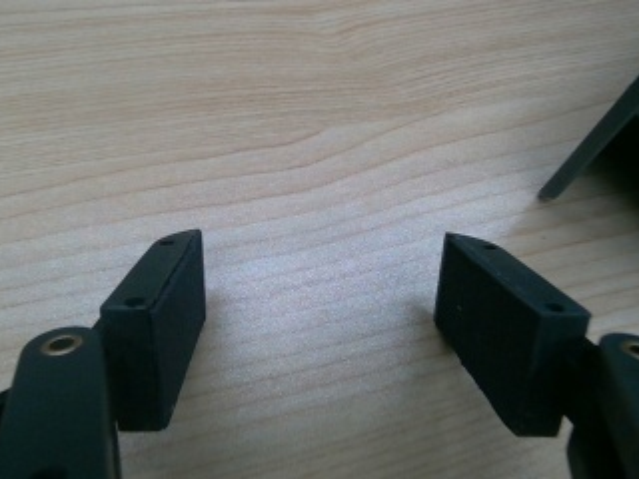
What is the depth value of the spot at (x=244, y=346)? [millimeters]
105 mm.

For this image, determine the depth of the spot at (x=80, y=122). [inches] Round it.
5 in.

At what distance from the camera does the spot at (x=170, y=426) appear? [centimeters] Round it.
9 cm.

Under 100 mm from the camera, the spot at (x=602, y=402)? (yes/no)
Yes.

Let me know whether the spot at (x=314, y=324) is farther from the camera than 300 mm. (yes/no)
No.

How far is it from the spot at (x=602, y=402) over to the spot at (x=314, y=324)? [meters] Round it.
0.06 m.

